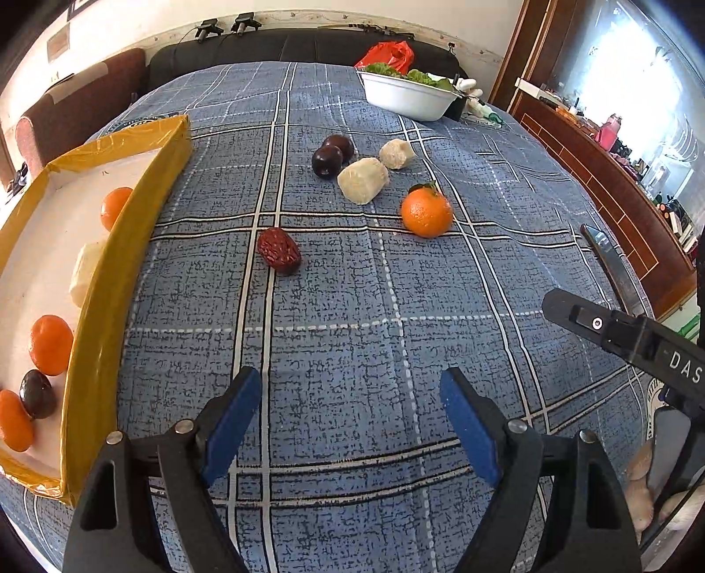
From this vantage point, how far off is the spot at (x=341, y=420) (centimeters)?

11.2 centimeters.

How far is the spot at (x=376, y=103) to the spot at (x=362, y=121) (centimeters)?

4.2 centimeters.

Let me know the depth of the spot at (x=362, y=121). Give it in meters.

0.285 meters.

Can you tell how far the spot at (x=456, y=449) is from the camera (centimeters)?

10.8 centimeters.

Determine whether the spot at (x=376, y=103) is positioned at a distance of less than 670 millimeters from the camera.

Yes.

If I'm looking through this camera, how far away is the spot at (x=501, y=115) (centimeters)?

46.6 centimeters.

